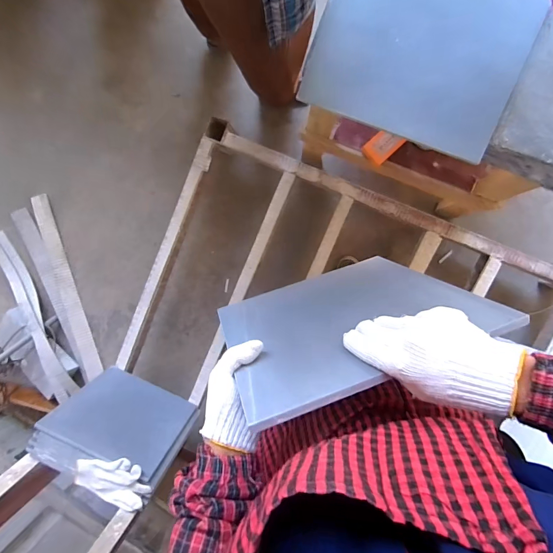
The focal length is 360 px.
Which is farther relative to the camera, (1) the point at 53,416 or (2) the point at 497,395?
(1) the point at 53,416

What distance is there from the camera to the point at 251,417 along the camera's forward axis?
322 millimetres

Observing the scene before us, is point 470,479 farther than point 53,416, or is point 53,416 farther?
point 53,416

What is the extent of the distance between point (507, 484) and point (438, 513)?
5.1 cm

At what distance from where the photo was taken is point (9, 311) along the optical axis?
1256 millimetres

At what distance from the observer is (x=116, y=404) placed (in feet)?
3.075

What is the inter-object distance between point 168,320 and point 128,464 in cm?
48.9

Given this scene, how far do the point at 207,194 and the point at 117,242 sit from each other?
0.359m

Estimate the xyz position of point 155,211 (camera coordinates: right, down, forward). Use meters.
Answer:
(-0.414, -0.222, 1.216)

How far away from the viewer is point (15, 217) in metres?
1.238

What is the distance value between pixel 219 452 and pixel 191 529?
7.0 cm

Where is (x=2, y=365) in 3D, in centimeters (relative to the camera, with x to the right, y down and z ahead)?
(-96.8, 31.5, 125.4)

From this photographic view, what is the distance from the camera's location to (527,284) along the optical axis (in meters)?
1.121

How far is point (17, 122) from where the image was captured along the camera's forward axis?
1259 mm

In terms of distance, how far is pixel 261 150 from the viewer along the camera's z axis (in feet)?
3.376

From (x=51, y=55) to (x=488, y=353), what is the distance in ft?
5.047

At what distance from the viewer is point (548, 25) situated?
52.5cm

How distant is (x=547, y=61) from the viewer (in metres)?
0.526

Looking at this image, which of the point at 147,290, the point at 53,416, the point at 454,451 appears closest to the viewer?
the point at 454,451

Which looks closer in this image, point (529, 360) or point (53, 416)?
point (529, 360)

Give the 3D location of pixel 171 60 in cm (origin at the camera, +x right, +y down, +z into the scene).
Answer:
(-34.1, -70.1, 115.2)

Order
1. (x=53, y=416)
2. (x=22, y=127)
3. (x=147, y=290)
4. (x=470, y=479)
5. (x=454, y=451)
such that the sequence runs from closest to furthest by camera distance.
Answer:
(x=470, y=479) → (x=454, y=451) → (x=53, y=416) → (x=147, y=290) → (x=22, y=127)

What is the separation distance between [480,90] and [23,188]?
1.422 metres
